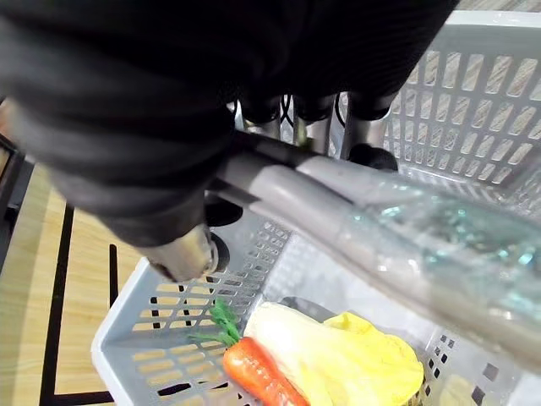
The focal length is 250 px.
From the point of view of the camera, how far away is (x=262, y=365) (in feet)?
0.85

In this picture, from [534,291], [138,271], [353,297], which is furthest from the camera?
[353,297]

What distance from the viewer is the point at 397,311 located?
294 millimetres

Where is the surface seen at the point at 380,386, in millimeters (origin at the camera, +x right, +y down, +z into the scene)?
(104, 154, 225)

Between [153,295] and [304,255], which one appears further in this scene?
[304,255]

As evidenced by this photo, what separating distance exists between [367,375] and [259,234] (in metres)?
0.18

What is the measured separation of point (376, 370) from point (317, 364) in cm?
5.3

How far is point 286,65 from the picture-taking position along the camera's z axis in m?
0.07

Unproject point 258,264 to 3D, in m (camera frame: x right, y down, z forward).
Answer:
(-0.007, 0.070, 0.348)

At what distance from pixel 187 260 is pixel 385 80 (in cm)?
8.3

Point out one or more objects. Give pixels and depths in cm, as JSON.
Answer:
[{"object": "carrot", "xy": [254, 372], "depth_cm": 25.5}, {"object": "yellow leafy cabbage", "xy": [338, 359], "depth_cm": 24.4}]

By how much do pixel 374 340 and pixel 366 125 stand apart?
0.755ft

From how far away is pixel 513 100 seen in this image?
0.19m

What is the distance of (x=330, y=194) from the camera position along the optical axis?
63mm

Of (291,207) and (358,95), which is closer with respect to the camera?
(291,207)

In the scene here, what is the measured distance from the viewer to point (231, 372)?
0.27m

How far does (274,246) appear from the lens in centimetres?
36.0

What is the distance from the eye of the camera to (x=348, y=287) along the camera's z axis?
0.33 meters
